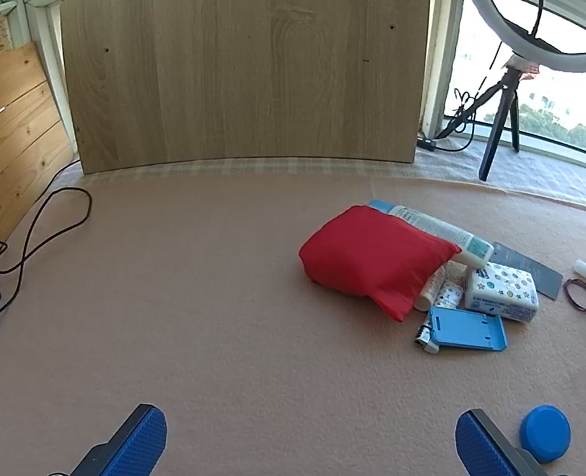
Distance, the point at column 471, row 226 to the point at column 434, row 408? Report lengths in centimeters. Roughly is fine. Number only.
25
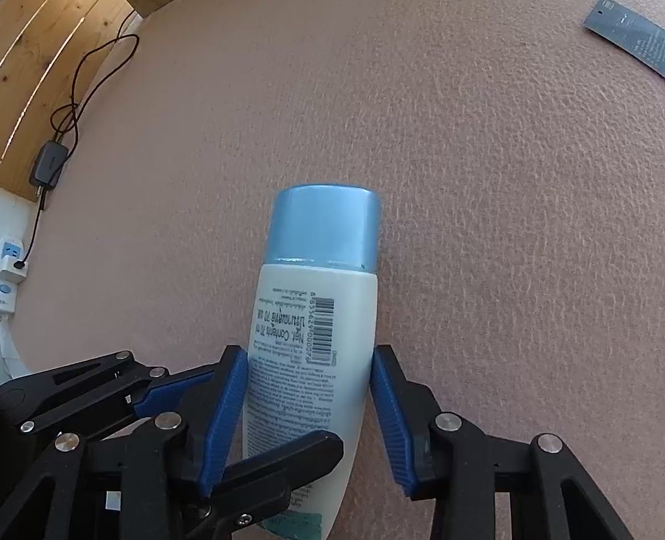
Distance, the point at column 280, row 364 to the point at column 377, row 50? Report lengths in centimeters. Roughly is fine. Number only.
18
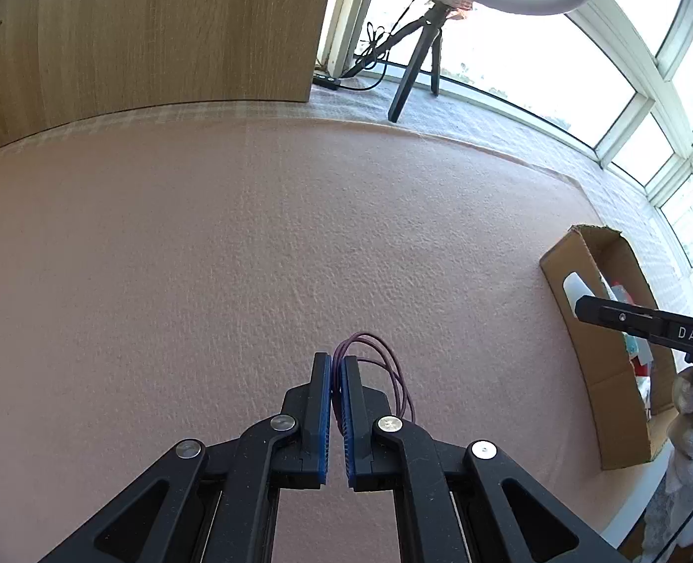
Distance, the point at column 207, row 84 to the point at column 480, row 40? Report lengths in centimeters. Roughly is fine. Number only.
50
